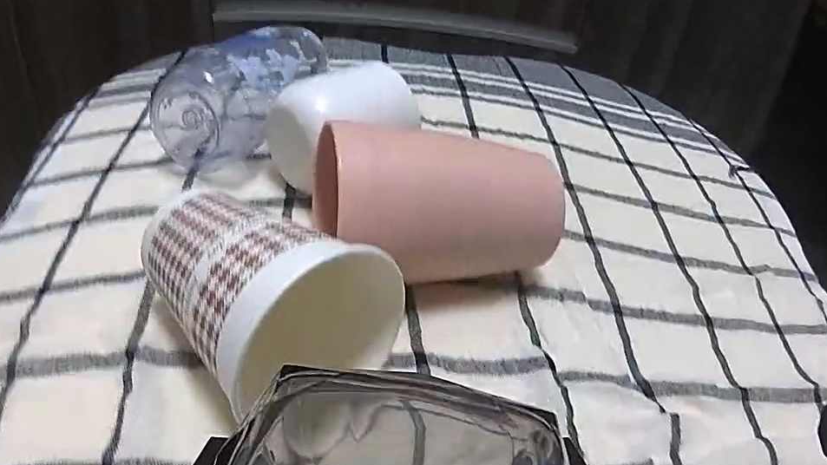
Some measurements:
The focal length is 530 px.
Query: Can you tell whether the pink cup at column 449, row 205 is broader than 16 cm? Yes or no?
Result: No
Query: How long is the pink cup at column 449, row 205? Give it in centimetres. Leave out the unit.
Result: 11.9
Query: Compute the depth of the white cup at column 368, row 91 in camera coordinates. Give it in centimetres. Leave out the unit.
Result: 25.9
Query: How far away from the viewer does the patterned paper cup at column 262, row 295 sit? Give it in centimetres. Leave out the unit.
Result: 14.7
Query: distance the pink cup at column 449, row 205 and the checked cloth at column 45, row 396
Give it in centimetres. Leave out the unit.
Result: 18.5
